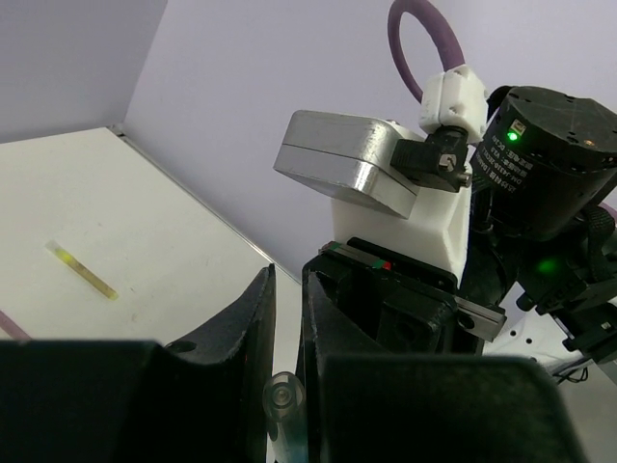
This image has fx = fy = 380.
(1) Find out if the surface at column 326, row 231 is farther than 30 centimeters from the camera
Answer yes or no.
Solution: Yes.
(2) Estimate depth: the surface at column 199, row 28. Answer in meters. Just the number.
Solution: 0.705
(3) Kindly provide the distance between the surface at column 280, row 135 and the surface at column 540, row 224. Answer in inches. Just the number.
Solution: 24.3
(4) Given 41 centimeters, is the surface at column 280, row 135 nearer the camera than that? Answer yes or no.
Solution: No.
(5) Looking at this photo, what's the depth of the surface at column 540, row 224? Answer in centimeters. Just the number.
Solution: 17.1
